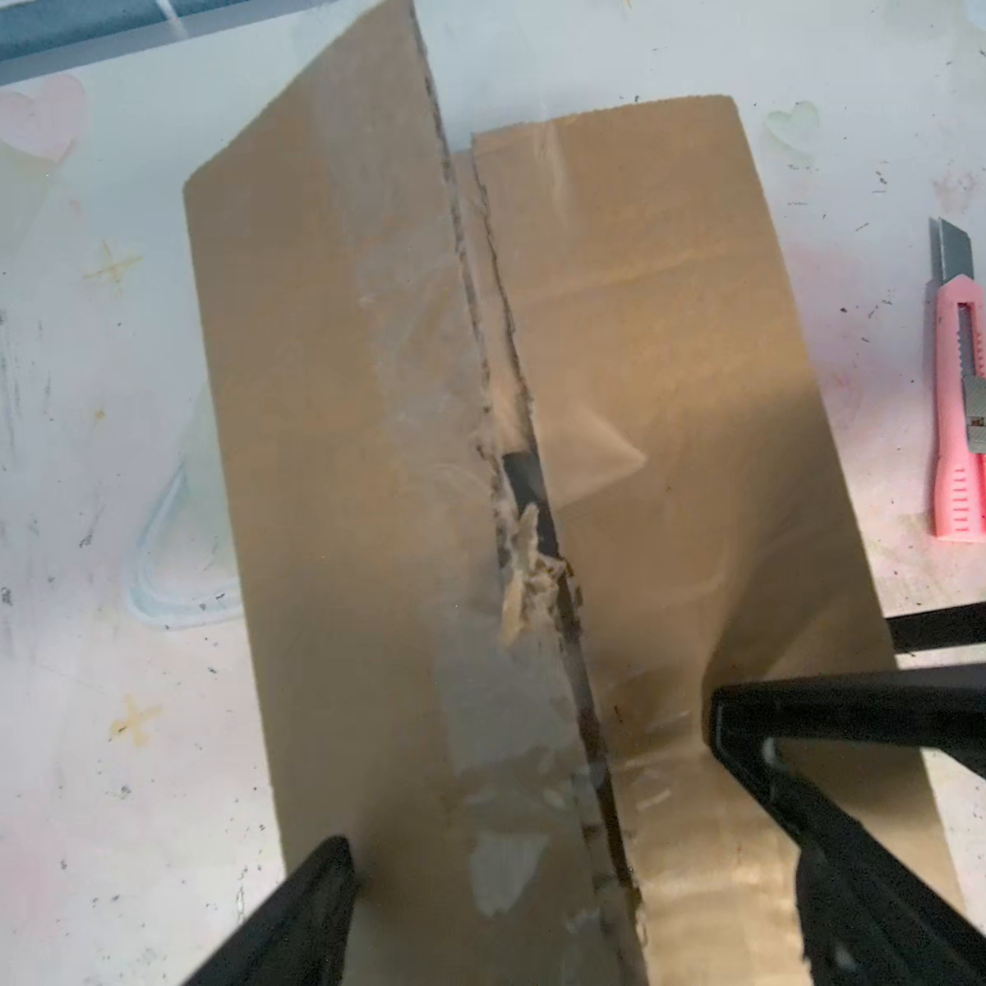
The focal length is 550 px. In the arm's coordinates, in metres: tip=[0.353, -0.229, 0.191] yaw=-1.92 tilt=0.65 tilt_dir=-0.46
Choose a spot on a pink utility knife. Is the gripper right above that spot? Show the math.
Pink utility knife: at (967, 490)
Spot straight below the gripper: (566, 860)
Gap right in the image ≈ 0.229 m
Gap up in the image ≈ 0.108 m
Image right, in the arm's axes = (cos(yaw), sin(yaw)) = (cos(-1.92), sin(-1.92)) = (-0.342, -0.940)
Image up, in the arm's axes = (-sin(yaw), cos(yaw)) = (0.940, -0.342)
Move = gap right · image right + gap up · image up = 0.229 · (-0.342, -0.940) + 0.108 · (0.940, -0.342) = (0.023, -0.252) m
Target = tip + move = (0.353, -0.229) + (0.023, -0.252) = (0.376, -0.481) m
Length of the move = √(0.023² + (-0.252)²) = 0.253 m
Lined up (within 0.02 m)? 0.253 ≥ 0.02, so no
